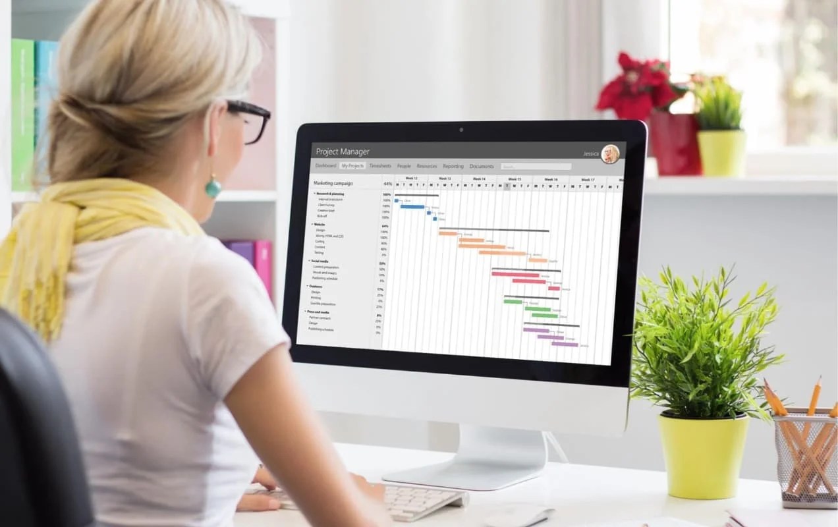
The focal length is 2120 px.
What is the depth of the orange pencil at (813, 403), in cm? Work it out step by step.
Edge pixels: (821, 379), (805, 433)
Actual size parallel to the image plane: about 6.7 cm
Apparent size = sqrt((821 - 805)^2 + (433 - 379)^2) = 56 px
Distance from the camera = focal length * actual size / apparent size = 2120 * 6.7 / 56 = 253.6 cm
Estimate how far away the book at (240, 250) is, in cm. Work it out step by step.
Edge pixels: (224, 242), (254, 264)
Actual size parallel to the image plane: about 6.0 cm
Apparent size = sqrt((254 - 224)^2 + (264 - 242)^2) = 37 px
Distance from the camera = focal length * actual size / apparent size = 2120 * 6.0 / 37 = 343.8 cm
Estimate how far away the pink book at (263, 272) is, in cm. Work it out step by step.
Edge pixels: (268, 240), (269, 297)
Actual size parallel to the image plane: about 9.1 cm
Apparent size = sqrt((269 - 268)^2 + (297 - 240)^2) = 57 px
Distance from the camera = focal length * actual size / apparent size = 2120 * 9.1 / 57 = 338.5 cm
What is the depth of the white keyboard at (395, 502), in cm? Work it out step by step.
Edge pixels: (252, 493), (466, 493)
Actual size parallel to the image plane: about 25.6 cm
Apparent size = 466 - 252 = 214 px
Distance from the camera = focal length * actual size / apparent size = 2120 * 25.6 / 214 = 253.6 cm
